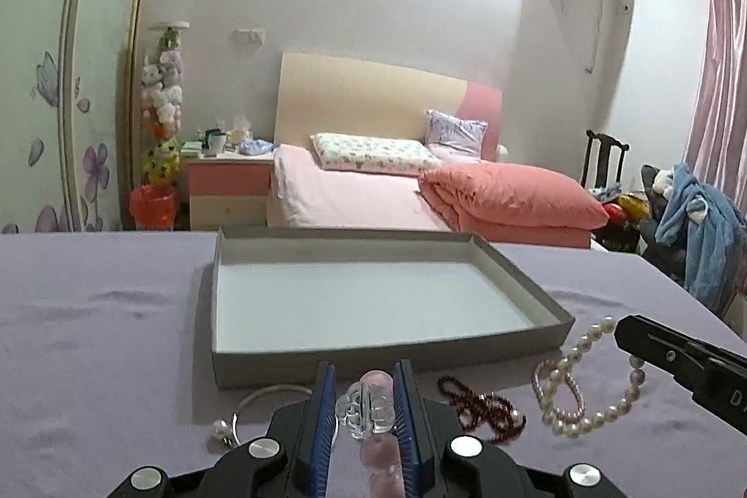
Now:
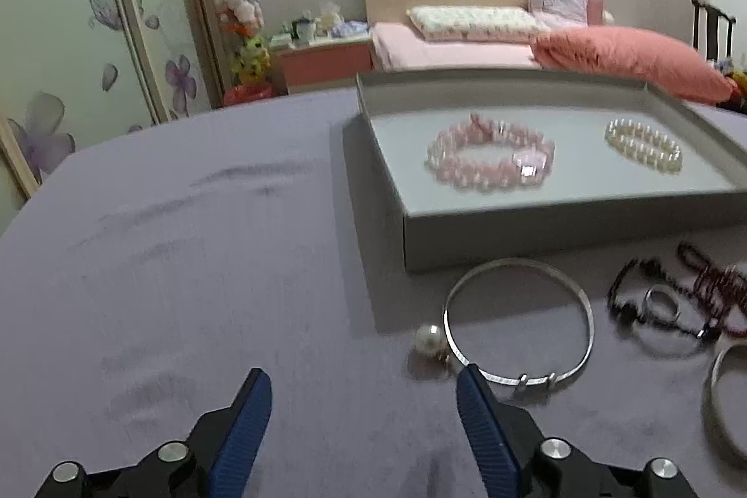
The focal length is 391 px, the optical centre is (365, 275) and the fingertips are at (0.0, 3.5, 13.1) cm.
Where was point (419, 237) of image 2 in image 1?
[224, 366]
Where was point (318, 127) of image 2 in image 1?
[185, 267]
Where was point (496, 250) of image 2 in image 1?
[282, 378]
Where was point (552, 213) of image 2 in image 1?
[332, 355]
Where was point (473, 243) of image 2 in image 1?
[265, 372]
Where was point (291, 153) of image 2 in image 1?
[161, 286]
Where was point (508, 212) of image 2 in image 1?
[292, 354]
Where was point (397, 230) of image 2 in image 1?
[210, 359]
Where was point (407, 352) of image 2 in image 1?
[208, 435]
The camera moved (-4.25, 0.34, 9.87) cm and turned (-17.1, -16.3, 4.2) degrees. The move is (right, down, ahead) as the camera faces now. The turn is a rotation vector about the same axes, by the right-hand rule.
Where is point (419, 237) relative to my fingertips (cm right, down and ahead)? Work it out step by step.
Match in image 1: (224, 366)
Lens distortion: too large to triangulate
Depth ≈ 16.5 cm
Right of the camera = (x − centre x) × depth / focal length = (419 − 365) × 16.5 / 391 = 2.3 cm
Down from the camera = (y − centre y) × depth / focal length = (237 − 275) × 16.5 / 391 = -1.6 cm
Offset = (right, down, depth) − fingertips = (2.3, -1.6, 16.5) − (0.0, 3.5, 13.1) = (2.3, -5.1, 3.4) cm
Between the fingers? no
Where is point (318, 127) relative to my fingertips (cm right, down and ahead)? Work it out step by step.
Match in image 1: (185, 267)
Lens distortion: too large to triangulate
Depth ≈ 30.3 cm
Right of the camera ≈ -3.8 cm
Down from the camera ≈ -12.1 cm
Offset = (right, down, depth) − fingertips = (-3.8, -12.1, 30.3) − (0.0, 3.5, 13.1) = (-3.8, -15.6, 17.2) cm
Between the fingers? no
